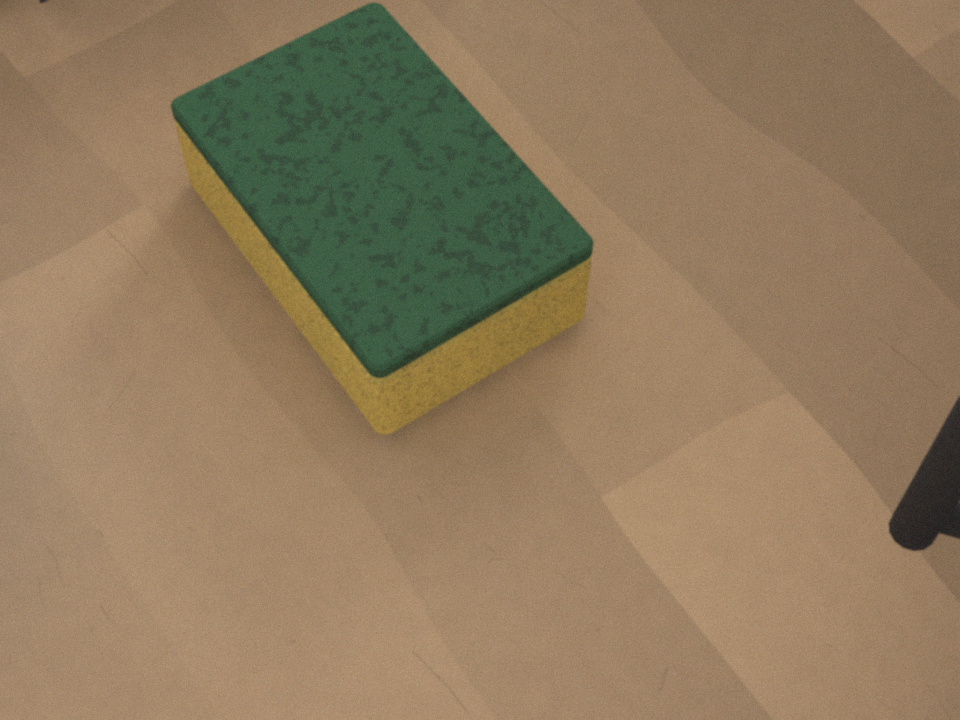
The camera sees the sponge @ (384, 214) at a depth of 0.412 metres.
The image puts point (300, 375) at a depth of 0.429 metres.
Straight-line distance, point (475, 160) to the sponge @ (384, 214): 0.031 metres.
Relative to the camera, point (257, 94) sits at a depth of 0.434 metres.
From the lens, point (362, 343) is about 0.390 metres away.
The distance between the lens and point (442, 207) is 0.413 metres.
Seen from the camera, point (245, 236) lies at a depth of 0.434 metres.
